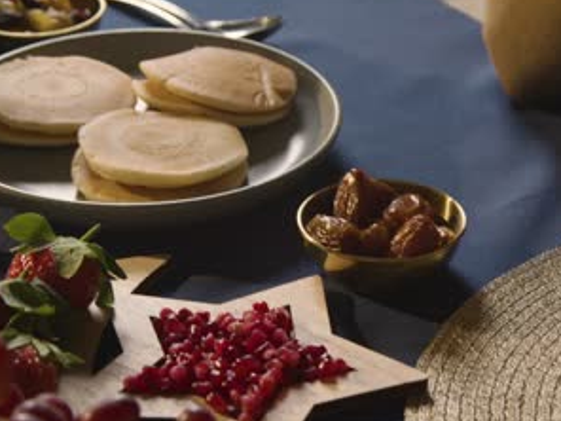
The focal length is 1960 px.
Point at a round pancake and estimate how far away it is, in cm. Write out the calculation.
Location: (146, 194)
Opposite edges: (72, 181), (243, 183)
Size in pixels = √((243 - 72)² + (183 - 181)²) = 171 px
True size ≈ 8.8 cm
Distance = focal length · true size / size in pixels = 1960 · 8.8 / 171 = 100.9 cm
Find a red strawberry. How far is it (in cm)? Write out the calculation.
Location: (61, 262)
Opposite edges: (4, 228), (110, 291)
Size in pixels = √((110 - 4)² + (291 - 228)²) = 123 px
True size ≈ 5.6 cm
Distance = focal length · true size / size in pixels = 1960 · 5.6 / 123 = 89.2 cm
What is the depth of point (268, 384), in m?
0.85
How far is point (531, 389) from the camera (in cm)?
87.7
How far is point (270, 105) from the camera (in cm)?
108.9
